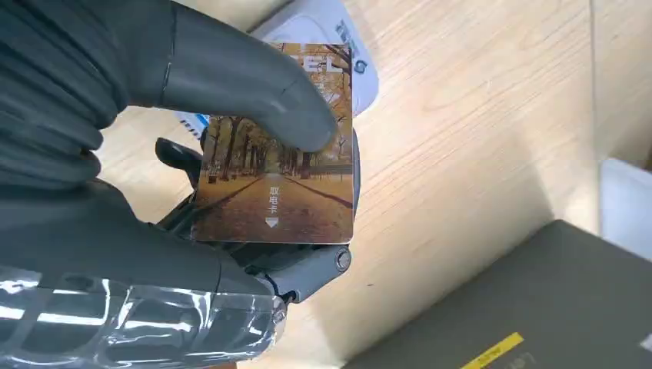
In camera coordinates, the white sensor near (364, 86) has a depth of 24.2 cm.
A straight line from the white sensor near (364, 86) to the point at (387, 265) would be 23.7 cm long.
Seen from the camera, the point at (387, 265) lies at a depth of 40.2 cm.
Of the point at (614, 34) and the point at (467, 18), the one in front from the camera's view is the point at (467, 18).
